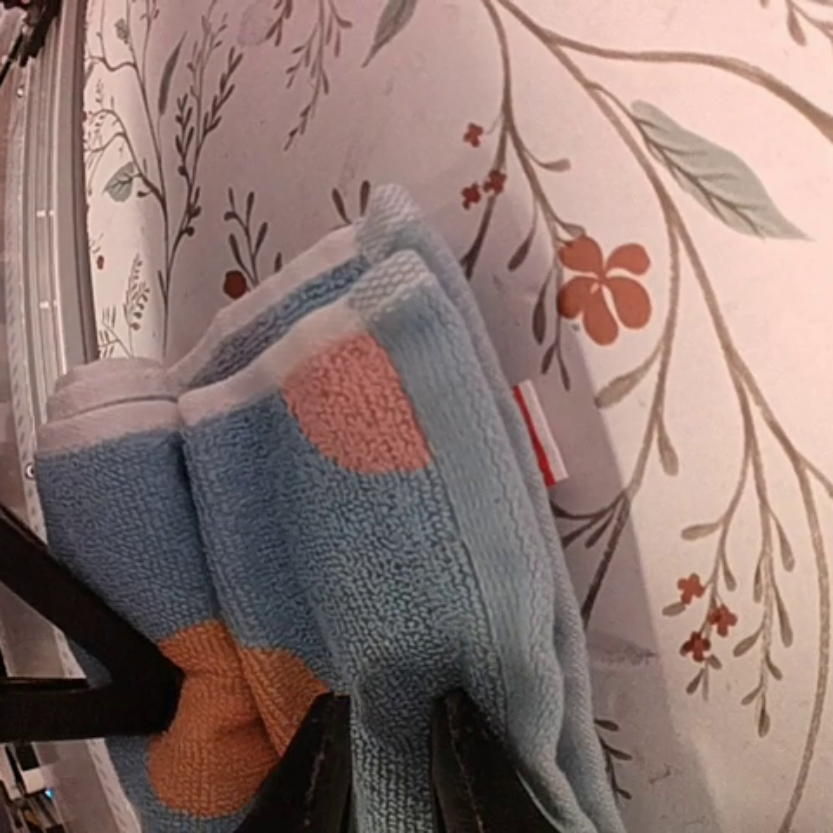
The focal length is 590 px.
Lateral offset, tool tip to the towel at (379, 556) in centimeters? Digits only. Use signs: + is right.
-0.2
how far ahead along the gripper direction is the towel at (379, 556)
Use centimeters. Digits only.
1.1
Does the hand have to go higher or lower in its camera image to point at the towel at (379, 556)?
up
